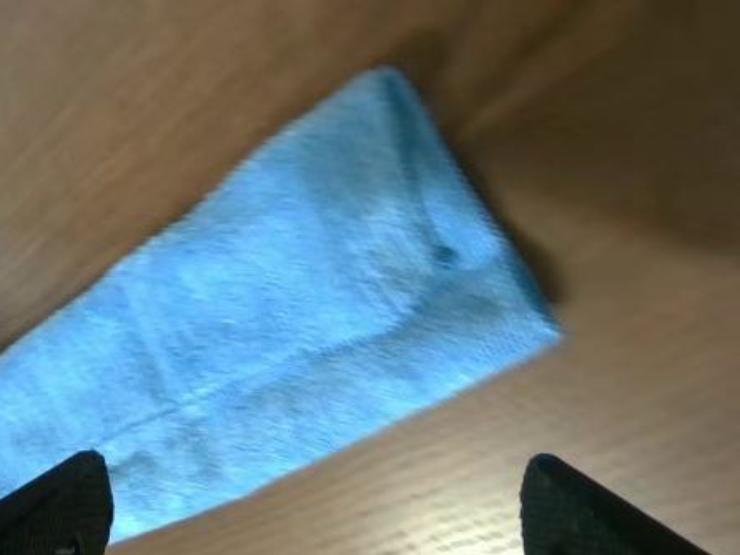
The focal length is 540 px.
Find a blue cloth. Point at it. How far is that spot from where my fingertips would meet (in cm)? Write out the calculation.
Where the fingertips would meet: at (308, 495), depth ~ 9.5 cm
Blue cloth: at (331, 298), depth ~ 18.1 cm
Ahead = object depth - fingertip depth = 18.1 - 9.5 = 8.6 cm
Right of the fingertips ~ 0.8 cm
Down from the fingertips ~ -3.4 cm
Distance = sqrt(ahead**2 + right**2 + down**2) = sqrt(8.6**2 + 0.8**2 + (-3.4)**2) = 9.3 cm
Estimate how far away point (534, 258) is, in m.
0.17
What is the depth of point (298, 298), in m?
0.19
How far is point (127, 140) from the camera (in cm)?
24.8
